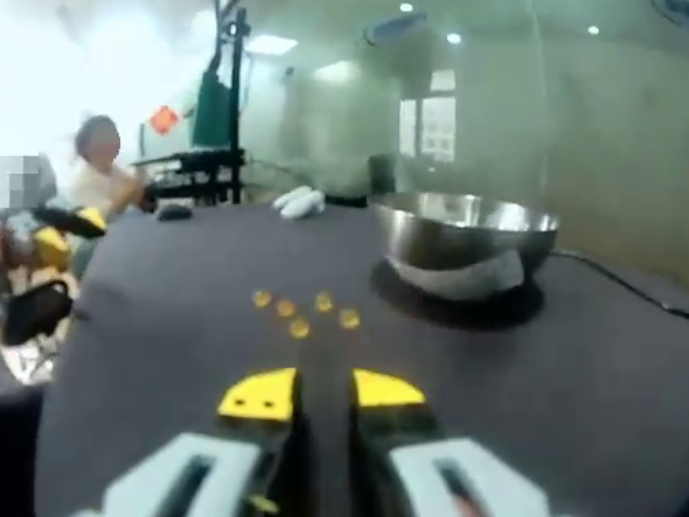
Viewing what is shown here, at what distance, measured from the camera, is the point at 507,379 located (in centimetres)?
16.4

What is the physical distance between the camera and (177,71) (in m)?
2.650

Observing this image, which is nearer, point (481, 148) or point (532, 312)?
point (532, 312)

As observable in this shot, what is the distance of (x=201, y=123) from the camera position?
2.439ft

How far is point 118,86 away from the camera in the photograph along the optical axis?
7.670ft

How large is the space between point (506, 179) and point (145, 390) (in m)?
0.662

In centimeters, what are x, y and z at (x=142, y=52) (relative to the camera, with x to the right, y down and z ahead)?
(-253.2, -259.8, 224.6)

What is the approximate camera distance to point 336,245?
0.442 m

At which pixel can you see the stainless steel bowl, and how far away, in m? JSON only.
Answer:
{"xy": [465, 212], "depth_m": 0.342}

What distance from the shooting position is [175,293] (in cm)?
26.7

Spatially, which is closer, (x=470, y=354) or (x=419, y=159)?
(x=470, y=354)

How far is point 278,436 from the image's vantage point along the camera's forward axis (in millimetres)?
63

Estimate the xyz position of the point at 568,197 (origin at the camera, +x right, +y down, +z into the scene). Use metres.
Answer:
(0.434, -0.106, 0.420)

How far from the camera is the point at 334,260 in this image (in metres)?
0.381

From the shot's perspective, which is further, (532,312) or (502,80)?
(502,80)

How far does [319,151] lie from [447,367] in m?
1.020

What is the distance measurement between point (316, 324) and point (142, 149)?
4.152 meters

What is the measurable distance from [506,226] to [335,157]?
0.782 meters

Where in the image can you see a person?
[93,168]
